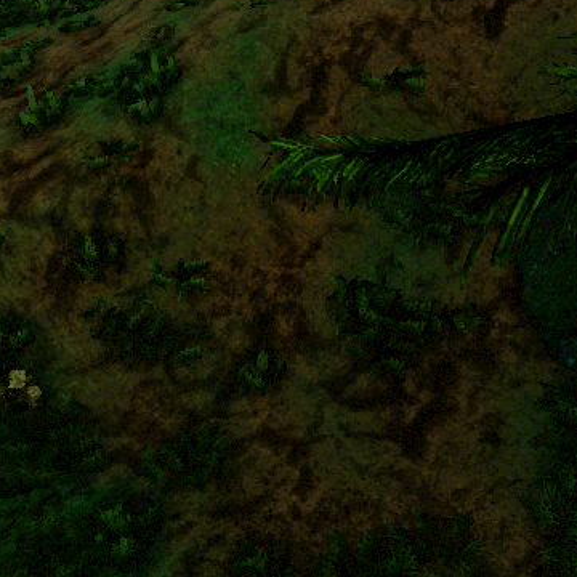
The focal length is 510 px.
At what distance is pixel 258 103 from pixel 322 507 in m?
4.92

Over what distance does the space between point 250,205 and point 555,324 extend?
147 inches

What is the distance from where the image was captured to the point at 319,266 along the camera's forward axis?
21.2 feet

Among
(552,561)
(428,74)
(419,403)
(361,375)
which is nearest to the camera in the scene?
(552,561)

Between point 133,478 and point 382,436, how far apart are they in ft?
8.24

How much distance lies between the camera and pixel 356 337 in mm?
6126

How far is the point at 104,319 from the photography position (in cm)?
607

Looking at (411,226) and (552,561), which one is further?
(411,226)

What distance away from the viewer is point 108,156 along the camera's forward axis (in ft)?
21.7

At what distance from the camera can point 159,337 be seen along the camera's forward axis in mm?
6156

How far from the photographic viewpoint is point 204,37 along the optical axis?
7326 millimetres

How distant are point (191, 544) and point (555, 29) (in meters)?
7.43

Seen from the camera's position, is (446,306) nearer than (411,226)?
Yes

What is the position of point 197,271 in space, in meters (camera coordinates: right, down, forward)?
(-1.15, -0.20, 6.41)

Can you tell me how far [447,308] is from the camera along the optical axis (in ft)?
19.9

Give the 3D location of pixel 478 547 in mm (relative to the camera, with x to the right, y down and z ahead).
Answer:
(1526, 2099, 4128)

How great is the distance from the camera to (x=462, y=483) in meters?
4.69

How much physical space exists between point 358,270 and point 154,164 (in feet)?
9.51

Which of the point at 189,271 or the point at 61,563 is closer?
the point at 61,563

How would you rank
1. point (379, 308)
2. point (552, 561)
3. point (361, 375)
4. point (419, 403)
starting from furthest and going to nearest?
point (379, 308) → point (361, 375) → point (419, 403) → point (552, 561)

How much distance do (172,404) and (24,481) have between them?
165 cm

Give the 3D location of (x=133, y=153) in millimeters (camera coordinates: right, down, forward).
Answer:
(-2002, -1728, 6590)

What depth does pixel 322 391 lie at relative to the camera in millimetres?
5777
